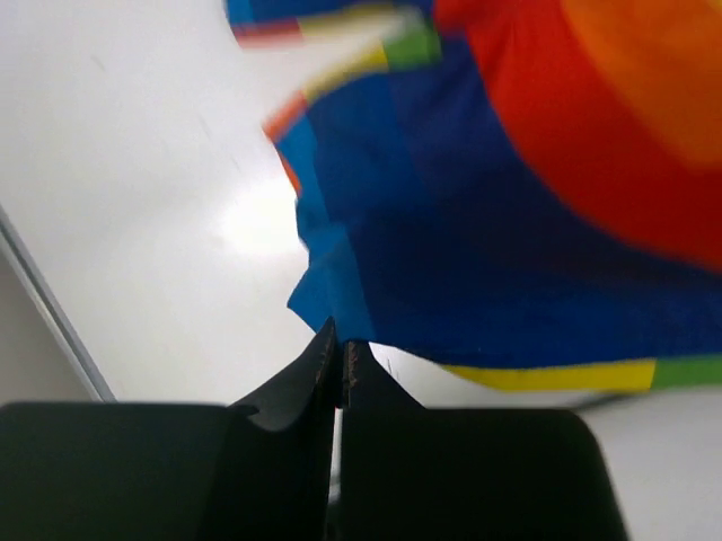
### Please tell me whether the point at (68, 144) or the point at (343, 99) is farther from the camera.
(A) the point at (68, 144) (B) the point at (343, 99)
A

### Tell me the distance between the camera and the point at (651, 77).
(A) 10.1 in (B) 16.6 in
A

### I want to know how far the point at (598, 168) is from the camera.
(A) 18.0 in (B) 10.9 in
B

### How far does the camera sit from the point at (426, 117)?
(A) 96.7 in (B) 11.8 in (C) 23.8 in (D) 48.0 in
B

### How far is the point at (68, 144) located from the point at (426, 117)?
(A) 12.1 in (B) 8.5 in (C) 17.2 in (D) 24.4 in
A

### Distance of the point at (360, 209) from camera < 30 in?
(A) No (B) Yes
B

